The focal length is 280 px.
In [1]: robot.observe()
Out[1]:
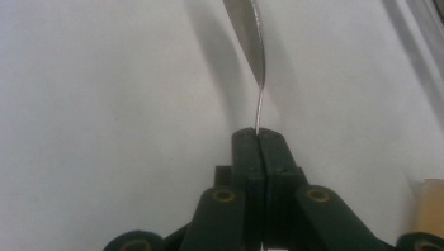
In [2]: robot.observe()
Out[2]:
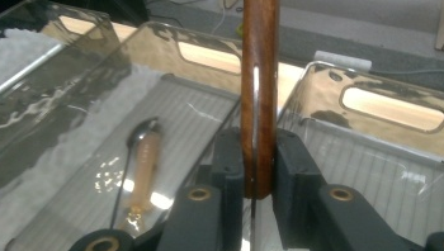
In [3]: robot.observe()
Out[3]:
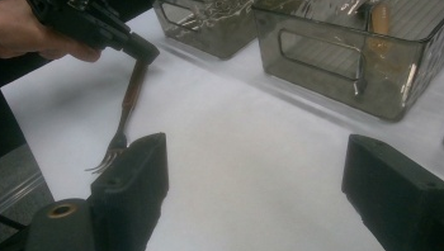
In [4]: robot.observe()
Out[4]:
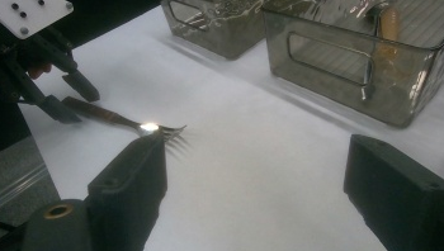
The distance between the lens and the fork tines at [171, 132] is 11.1 inches.
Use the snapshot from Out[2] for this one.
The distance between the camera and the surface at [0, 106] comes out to 10.3 inches.
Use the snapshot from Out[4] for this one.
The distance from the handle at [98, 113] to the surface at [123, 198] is 11.5 inches.
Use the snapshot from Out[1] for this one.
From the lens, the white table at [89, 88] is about 4.8 inches away.
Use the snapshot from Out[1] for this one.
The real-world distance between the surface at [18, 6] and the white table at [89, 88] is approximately 2.0 inches.
